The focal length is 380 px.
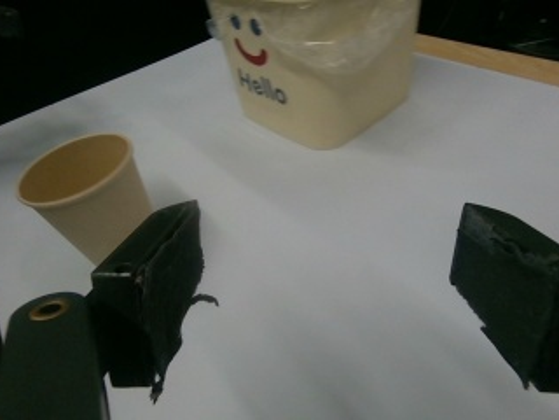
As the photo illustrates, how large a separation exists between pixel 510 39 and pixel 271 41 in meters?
1.959

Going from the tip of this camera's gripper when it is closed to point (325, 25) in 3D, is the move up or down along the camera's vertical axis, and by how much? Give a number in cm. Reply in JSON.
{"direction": "up", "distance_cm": 13.8}

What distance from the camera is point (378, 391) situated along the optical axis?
0.638ft

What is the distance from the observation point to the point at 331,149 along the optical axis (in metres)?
0.352

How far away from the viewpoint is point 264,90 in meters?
0.354

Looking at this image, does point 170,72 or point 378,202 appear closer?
point 378,202

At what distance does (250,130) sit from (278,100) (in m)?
0.064

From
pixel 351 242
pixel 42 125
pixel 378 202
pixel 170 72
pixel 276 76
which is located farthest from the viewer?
pixel 170 72

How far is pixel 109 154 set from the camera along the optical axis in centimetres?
28.1

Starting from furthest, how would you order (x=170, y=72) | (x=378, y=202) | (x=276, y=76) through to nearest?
(x=170, y=72) → (x=276, y=76) → (x=378, y=202)

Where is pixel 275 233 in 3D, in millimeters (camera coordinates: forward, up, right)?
(287, -18, -3)

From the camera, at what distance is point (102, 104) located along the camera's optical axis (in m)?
0.513

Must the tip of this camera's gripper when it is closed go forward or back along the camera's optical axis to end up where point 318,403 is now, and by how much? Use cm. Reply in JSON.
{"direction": "forward", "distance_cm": 8.3}

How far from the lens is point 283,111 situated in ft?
1.152

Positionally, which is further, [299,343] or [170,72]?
[170,72]

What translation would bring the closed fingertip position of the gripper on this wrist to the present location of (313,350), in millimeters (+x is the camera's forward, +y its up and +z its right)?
(104, -74, 8)

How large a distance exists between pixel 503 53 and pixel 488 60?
0.029 m

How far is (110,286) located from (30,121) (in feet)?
1.817

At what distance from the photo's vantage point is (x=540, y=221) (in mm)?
254

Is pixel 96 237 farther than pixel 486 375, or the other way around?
pixel 96 237

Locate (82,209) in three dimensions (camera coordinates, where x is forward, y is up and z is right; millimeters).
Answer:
(228, 0, -117)

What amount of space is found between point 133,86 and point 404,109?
37.4 cm

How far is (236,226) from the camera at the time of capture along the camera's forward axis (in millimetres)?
300

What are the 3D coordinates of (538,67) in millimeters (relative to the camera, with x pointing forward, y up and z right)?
(435, 167, 305)

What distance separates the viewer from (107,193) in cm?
23.2

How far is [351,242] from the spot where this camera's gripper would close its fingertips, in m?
0.163

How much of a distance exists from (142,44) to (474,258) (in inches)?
25.91
